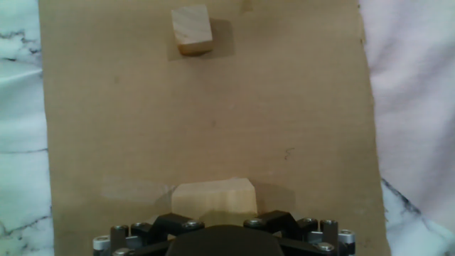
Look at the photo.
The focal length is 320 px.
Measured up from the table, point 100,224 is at 0.00 meters.
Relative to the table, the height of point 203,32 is 0.04 meters.
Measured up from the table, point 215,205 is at 0.06 meters.
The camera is 0.29 meters above the table.
